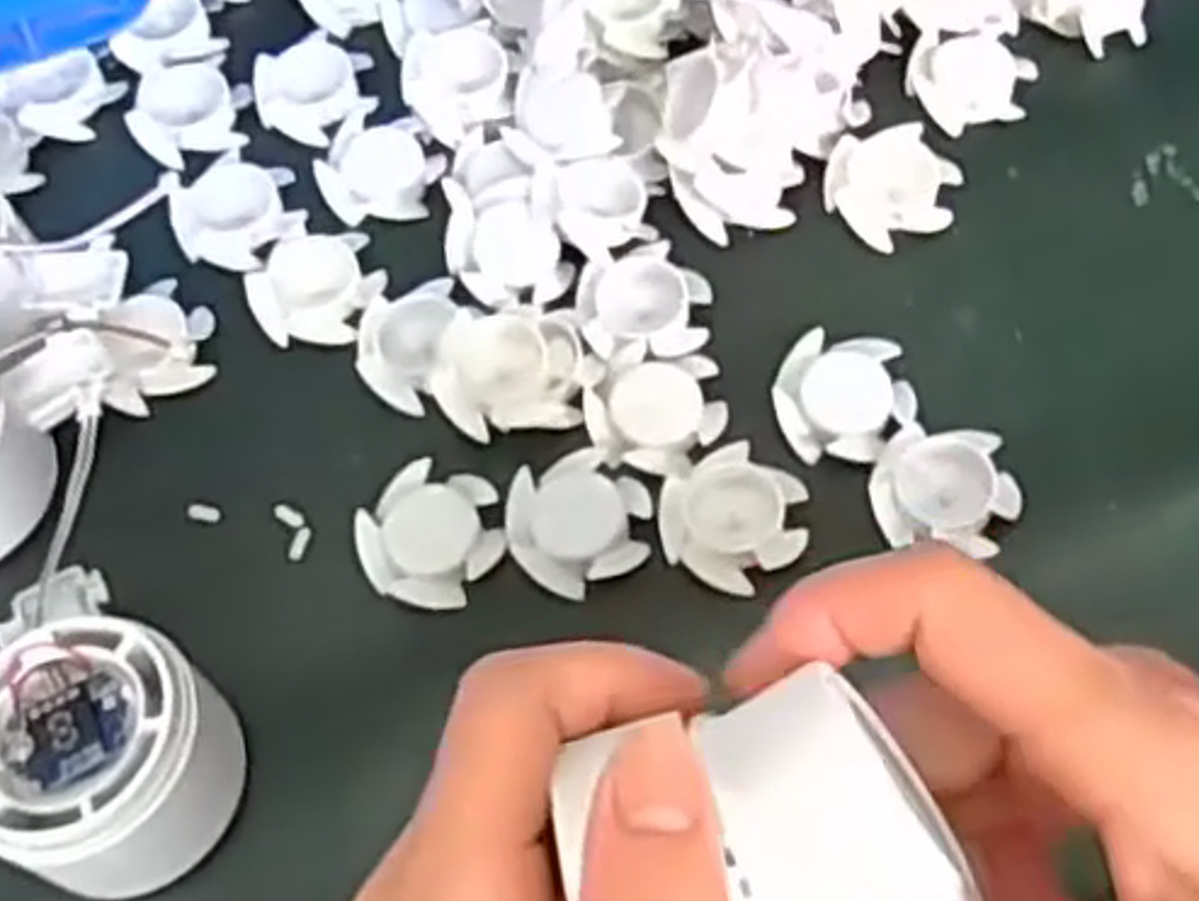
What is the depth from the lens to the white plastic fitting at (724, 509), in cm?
39.5
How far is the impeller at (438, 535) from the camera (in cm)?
40.3
